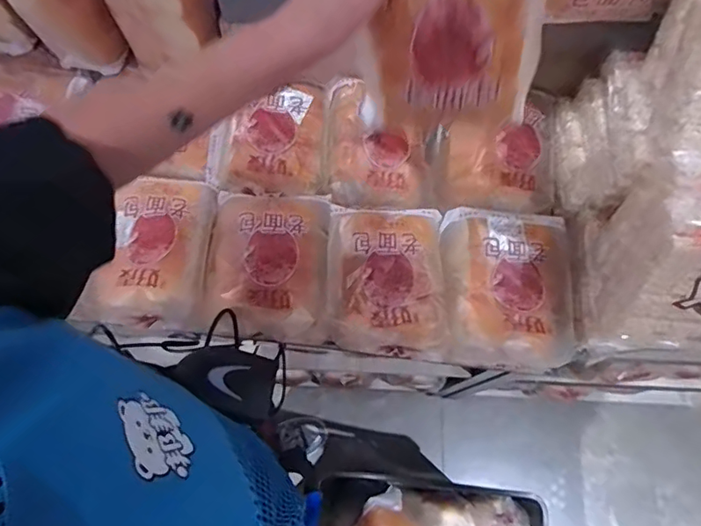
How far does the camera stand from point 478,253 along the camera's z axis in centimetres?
67.7

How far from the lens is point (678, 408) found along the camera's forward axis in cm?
142.9

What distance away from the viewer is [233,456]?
1.229 ft

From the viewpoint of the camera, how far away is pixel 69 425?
0.231 m

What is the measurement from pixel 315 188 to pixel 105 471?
519 mm

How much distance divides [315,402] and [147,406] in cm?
124.8

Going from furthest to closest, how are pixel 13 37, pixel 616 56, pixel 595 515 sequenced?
pixel 595 515, pixel 13 37, pixel 616 56

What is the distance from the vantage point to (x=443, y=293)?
67.2 cm

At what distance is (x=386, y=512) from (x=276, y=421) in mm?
513

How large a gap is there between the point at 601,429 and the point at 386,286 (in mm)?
1139

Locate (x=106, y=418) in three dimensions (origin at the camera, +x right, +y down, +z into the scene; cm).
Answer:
(-11.9, 7.6, 25.7)

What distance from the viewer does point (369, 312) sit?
0.656 metres

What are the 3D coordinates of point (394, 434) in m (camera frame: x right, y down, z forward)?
(0.124, 0.484, 1.495)

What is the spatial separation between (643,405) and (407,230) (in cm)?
112.3

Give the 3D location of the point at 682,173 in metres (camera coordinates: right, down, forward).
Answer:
(0.322, -0.087, 0.512)

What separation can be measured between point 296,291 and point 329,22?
32.6cm

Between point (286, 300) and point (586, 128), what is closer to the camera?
point (286, 300)

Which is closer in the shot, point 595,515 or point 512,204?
point 512,204

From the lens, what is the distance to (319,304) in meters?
0.658

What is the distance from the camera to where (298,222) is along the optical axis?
67.0cm

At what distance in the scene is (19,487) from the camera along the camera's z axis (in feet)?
0.651

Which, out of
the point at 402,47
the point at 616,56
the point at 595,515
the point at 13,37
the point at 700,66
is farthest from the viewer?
the point at 595,515

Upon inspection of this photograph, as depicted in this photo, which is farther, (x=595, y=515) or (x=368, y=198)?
(x=595, y=515)
